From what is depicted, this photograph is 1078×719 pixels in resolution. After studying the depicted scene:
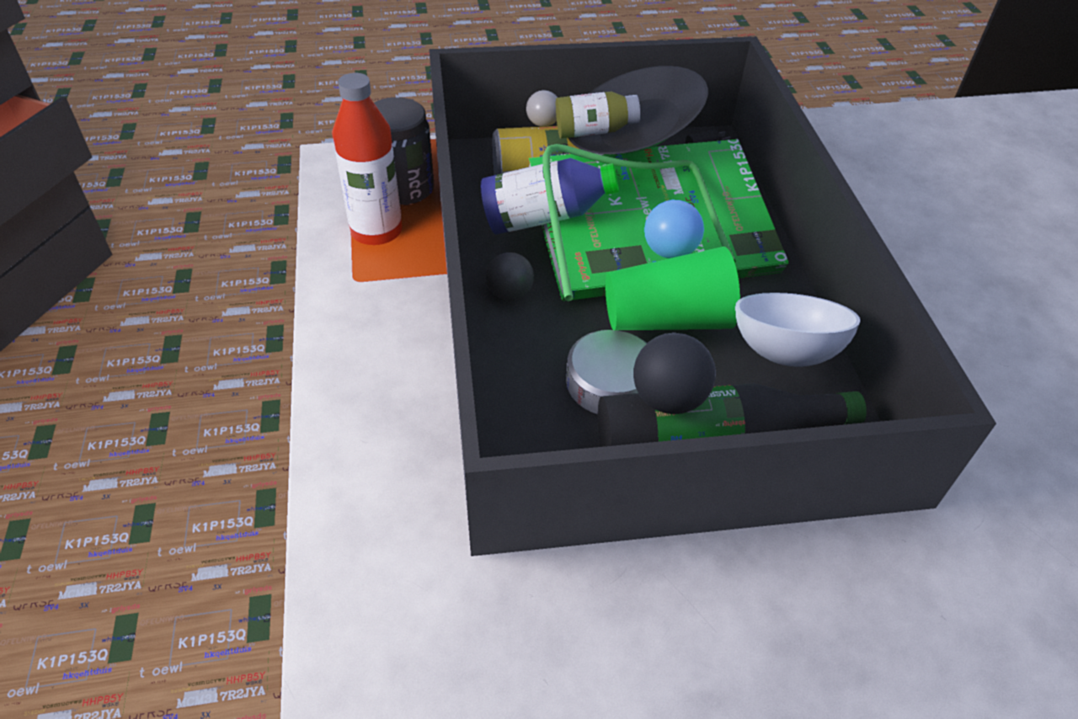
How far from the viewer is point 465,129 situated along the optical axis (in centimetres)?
105.2

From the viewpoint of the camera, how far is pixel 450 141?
1.059 meters

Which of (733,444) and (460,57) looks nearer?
(733,444)

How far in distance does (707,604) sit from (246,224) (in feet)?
6.318

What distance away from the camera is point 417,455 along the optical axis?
0.738 m

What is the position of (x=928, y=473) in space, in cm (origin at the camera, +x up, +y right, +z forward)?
(-9.2, 31.3, 66.9)

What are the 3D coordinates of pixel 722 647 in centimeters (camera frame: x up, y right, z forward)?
(-21.7, 13.8, 62.9)

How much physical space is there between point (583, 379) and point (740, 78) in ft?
1.713

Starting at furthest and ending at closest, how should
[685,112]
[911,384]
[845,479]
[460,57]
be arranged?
1. [460,57]
2. [685,112]
3. [911,384]
4. [845,479]

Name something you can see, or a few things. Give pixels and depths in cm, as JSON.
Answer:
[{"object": "bottle", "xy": [725, 414], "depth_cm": 70.2}, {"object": "plate", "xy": [659, 110], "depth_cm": 93.7}]

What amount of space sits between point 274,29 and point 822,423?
2.818 meters

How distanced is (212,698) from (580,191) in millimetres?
1118

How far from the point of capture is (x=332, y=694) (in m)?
0.598

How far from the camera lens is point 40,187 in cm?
177.9

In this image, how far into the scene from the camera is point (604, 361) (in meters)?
0.768

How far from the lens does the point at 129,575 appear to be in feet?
5.119

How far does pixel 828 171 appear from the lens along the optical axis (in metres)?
0.839

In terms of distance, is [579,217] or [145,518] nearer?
[579,217]
